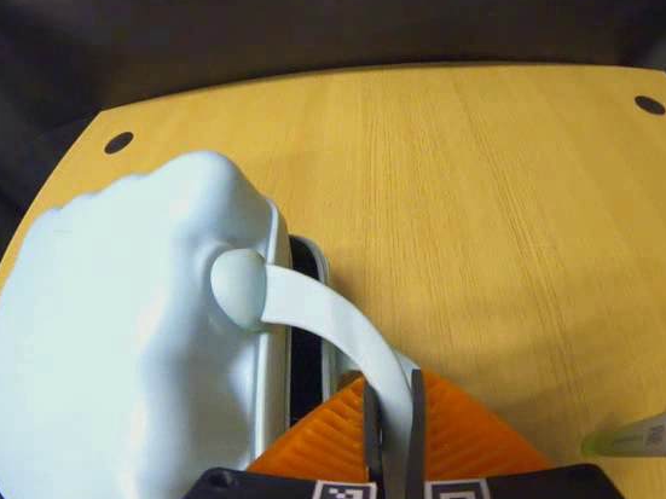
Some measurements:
[request] Is distance camera to point (193,62) smaller than 20 centimetres?
[reply] No.
[request] Is distance camera to point (536,197) smaller than 80 centimetres?
[reply] Yes.
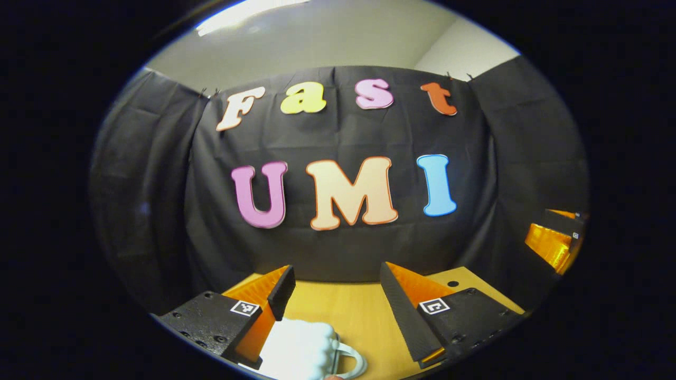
[request] Is distance camera to the wooden table at (364,309) smaller than 20 centimetres?
[reply] No.
[request] Is distance camera to point (214,227) smaller than 160 centimetres?
[reply] Yes.
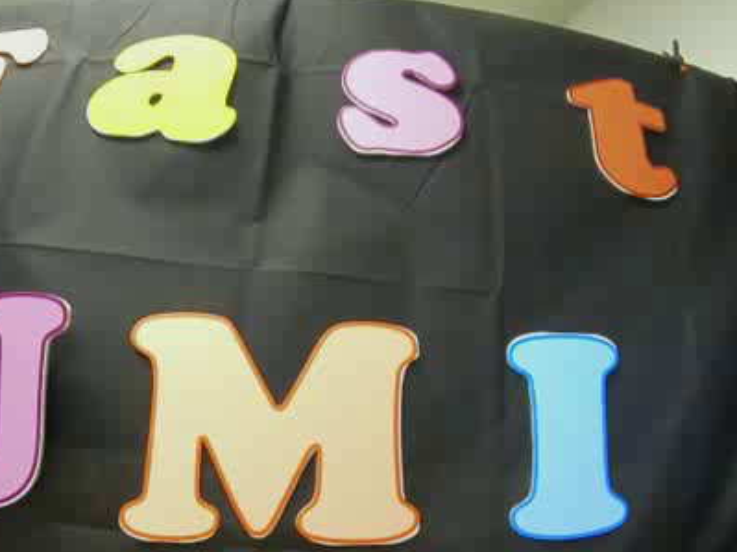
[request] Is distance camera to the black cloth wall at (298,250) smaller than 100 centimetres?
[reply] Yes.
[request] Is distance camera to point (167,26) smaller than 30 centimetres?
[reply] No.
